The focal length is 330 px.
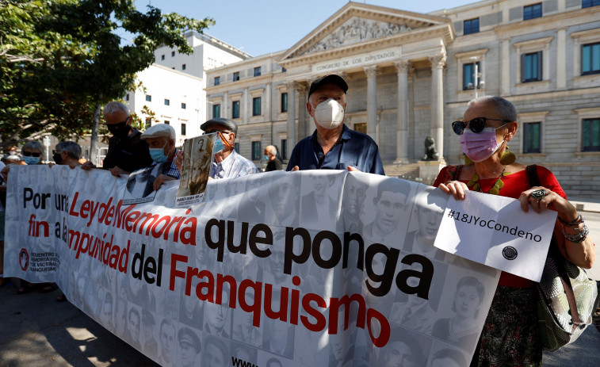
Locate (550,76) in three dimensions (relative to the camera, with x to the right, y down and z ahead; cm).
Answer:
(1745, -745, 2280)

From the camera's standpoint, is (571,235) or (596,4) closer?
(571,235)

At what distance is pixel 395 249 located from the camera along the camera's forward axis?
1.61 meters

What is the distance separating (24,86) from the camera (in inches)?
331

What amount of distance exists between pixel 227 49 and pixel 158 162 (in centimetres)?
6637

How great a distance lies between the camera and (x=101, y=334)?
10.1 feet

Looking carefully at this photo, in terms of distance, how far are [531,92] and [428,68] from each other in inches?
295

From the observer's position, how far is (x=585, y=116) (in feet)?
70.9

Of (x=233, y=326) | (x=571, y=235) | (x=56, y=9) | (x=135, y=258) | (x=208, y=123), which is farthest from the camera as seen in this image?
(x=56, y=9)

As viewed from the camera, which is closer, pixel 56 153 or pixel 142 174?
pixel 142 174

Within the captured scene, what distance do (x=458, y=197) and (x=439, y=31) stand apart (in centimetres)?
2709

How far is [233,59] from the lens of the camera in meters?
63.3

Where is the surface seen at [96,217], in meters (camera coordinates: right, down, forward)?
(-2.05, 0.34, 3.29)

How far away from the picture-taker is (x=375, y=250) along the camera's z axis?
5.45 ft

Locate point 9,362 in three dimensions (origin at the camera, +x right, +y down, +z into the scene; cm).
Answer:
(-238, 147, 268)

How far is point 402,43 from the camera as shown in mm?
25812

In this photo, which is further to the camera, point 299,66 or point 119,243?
point 299,66

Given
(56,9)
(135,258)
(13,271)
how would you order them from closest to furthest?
(135,258) → (13,271) → (56,9)

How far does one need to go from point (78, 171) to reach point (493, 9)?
98.3 ft

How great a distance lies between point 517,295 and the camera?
4.95ft

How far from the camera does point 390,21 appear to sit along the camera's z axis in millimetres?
26672

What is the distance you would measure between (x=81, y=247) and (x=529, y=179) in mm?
3849

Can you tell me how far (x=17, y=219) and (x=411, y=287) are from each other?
511 centimetres
